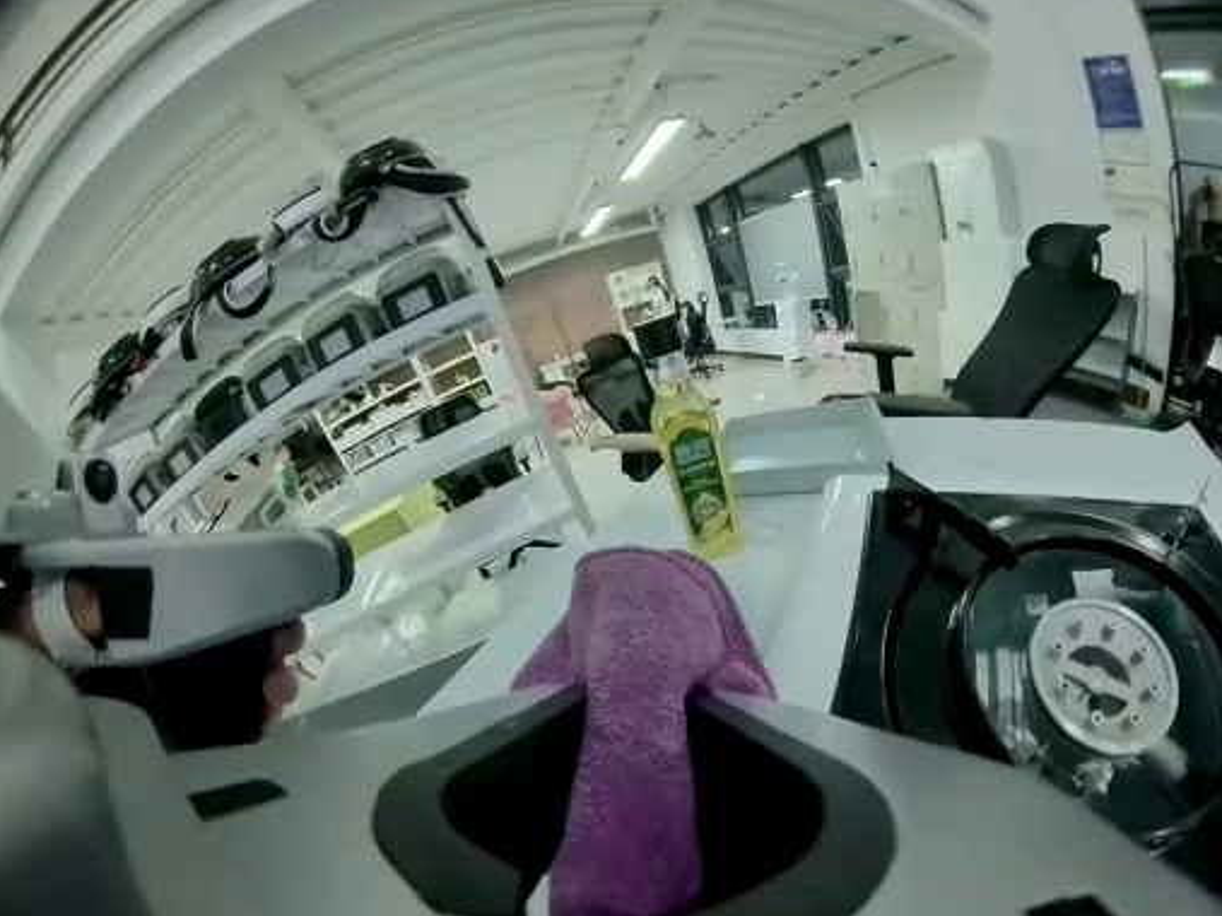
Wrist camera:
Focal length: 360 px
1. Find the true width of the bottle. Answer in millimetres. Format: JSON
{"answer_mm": 47}
